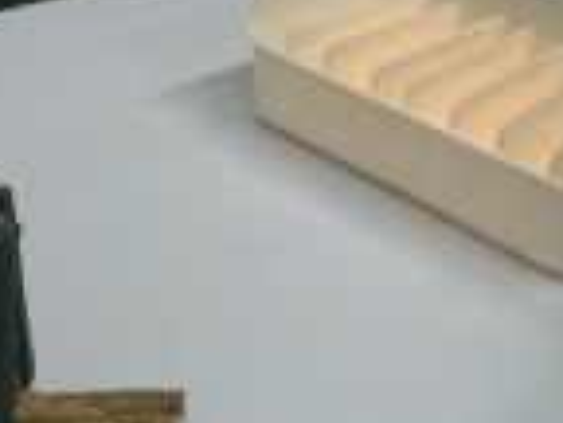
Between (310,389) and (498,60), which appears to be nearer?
(310,389)

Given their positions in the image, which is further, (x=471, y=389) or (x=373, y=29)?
(x=373, y=29)

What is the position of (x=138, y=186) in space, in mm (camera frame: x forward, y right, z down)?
(420, -68, -13)

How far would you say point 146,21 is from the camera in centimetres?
59.2

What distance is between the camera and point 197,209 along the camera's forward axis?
0.407 m

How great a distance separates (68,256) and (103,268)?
17 mm

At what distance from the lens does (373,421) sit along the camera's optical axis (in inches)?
11.99

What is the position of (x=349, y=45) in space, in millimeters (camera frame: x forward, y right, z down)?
(434, 36, -85)

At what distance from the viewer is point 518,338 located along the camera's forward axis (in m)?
0.348

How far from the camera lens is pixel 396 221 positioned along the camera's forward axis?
0.413 metres

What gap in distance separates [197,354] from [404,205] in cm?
14.7

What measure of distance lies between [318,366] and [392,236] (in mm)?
98

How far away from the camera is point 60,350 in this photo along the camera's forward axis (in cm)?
32.1

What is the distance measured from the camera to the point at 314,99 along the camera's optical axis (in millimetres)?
434

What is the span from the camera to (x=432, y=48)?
43.4 cm

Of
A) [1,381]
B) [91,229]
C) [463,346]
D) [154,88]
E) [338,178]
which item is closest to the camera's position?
[1,381]

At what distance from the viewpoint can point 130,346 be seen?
0.327 m

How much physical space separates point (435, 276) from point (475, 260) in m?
0.025

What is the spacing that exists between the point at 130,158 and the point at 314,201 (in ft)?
0.317

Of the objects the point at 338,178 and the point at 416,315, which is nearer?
the point at 416,315

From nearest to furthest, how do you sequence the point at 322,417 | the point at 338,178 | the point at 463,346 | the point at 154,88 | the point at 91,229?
the point at 322,417 → the point at 463,346 → the point at 91,229 → the point at 338,178 → the point at 154,88

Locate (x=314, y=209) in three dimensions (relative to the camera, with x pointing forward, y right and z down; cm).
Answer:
(41.5, 1.7, -0.1)

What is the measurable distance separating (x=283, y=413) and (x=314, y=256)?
0.311 feet
